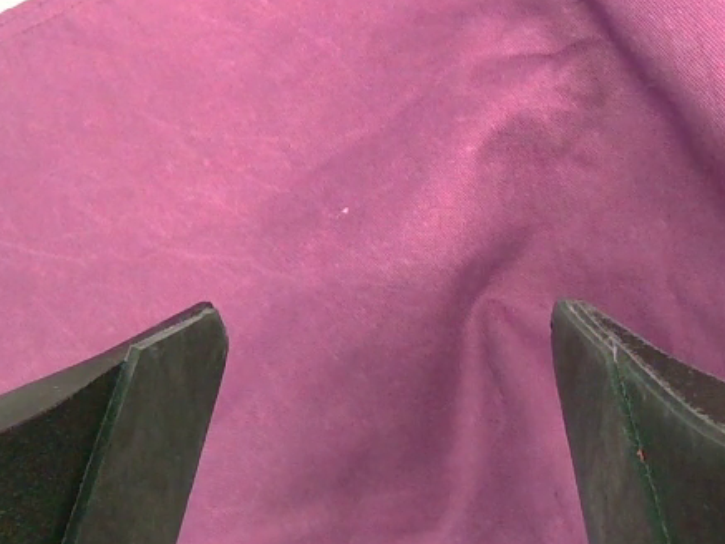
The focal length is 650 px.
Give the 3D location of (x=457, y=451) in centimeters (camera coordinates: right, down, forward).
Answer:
(3.1, 5.9, 21.5)

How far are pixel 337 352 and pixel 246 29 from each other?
11.9cm

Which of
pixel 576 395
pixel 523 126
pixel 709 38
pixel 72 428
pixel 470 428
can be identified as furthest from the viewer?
pixel 470 428

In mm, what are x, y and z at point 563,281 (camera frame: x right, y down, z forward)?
(67, 3, 213)

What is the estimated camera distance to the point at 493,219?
20.2 cm

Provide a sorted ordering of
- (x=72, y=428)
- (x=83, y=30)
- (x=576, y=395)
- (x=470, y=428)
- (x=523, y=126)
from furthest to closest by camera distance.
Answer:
1. (x=83, y=30)
2. (x=470, y=428)
3. (x=523, y=126)
4. (x=576, y=395)
5. (x=72, y=428)

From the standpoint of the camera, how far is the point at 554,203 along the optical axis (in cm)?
20.8

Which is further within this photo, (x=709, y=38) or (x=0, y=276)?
(x=0, y=276)

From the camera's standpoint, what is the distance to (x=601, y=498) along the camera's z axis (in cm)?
11.2

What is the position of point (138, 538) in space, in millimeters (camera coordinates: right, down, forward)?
(-35, 42, 108)

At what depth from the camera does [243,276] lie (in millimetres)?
232

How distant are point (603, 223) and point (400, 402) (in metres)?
0.087

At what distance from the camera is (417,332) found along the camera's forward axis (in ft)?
0.677

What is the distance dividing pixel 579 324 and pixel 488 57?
0.107 m

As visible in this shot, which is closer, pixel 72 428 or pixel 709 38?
pixel 72 428

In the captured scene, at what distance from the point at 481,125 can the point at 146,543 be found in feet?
0.461

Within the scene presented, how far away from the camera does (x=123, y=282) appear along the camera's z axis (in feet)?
0.791

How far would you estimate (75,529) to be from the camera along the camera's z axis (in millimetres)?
89

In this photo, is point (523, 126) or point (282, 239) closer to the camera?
point (523, 126)

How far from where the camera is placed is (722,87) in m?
0.156

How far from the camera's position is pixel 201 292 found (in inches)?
9.34

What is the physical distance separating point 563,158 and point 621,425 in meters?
0.122

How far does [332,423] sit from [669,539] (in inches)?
5.64
